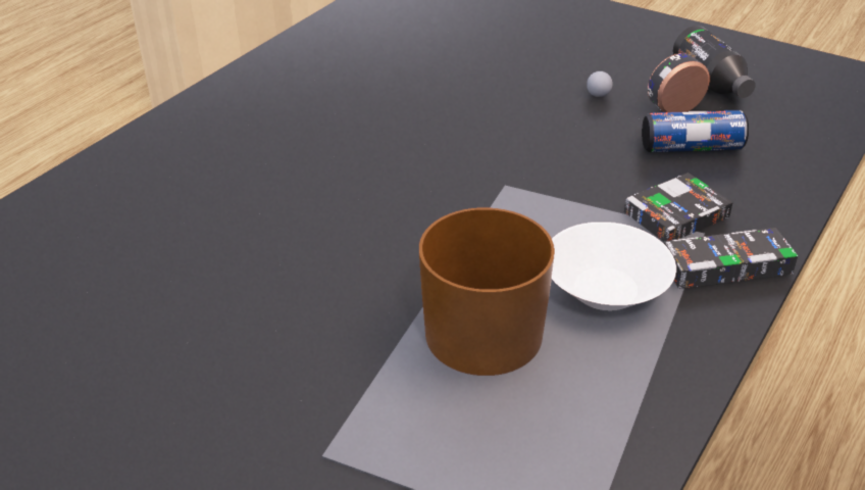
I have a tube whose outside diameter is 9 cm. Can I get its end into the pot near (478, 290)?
Yes.
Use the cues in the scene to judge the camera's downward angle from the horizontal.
38°.
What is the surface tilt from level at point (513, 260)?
87°.
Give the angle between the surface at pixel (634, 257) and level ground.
48°.
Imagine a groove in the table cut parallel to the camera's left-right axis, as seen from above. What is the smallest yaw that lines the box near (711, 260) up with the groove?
11°.
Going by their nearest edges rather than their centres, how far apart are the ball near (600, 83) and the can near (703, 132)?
11 cm.
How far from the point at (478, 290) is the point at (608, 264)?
26 cm.
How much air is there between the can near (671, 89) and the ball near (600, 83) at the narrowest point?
6 cm.
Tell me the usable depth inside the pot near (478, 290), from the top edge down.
12 cm.
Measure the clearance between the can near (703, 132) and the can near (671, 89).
5 cm.
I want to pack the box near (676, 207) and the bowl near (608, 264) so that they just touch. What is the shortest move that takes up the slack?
5 cm.
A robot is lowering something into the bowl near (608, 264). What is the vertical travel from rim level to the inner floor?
4 cm.
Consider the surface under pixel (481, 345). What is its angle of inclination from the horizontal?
87°.
